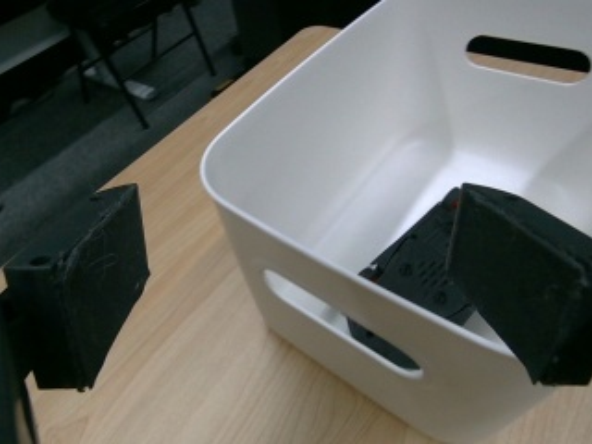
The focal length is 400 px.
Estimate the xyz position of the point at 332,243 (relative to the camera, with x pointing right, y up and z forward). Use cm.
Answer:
(2.9, -1.7, 32.9)

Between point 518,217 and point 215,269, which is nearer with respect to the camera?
point 518,217

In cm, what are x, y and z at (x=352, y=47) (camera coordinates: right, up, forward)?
(3.9, 12.1, 27.9)

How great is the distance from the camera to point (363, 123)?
0.33 m

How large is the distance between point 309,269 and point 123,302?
86mm

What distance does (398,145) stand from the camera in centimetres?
38.4

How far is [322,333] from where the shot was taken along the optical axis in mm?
213

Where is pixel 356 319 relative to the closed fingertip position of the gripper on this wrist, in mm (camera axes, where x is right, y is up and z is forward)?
(25, -44, 57)

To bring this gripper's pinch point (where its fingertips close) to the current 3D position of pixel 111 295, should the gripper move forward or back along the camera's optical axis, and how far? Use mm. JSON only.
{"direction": "back", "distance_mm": 28}

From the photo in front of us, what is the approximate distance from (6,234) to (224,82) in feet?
3.34

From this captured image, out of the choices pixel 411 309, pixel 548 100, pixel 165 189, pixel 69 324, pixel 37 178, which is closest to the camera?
pixel 69 324

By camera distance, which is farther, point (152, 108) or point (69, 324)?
point (152, 108)

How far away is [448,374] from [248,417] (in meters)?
0.15

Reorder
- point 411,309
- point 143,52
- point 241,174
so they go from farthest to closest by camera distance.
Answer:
point 143,52
point 241,174
point 411,309

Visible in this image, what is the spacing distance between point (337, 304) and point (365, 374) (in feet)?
0.25

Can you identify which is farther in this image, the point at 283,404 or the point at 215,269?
the point at 215,269

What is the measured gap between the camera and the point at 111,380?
0.28 meters

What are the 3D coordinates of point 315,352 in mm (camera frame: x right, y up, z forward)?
(12, -81, 251)

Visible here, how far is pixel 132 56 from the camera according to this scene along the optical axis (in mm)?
1952

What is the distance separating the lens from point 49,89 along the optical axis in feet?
6.15

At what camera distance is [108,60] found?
1482mm

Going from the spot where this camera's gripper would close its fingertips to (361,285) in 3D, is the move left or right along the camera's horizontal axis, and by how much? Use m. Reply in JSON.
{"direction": "right", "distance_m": 0.024}

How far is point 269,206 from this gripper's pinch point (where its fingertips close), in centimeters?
16.3

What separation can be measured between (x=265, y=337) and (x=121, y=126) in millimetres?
1575

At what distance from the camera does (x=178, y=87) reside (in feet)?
5.68

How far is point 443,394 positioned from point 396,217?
0.613ft

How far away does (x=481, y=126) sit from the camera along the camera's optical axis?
1.158 ft
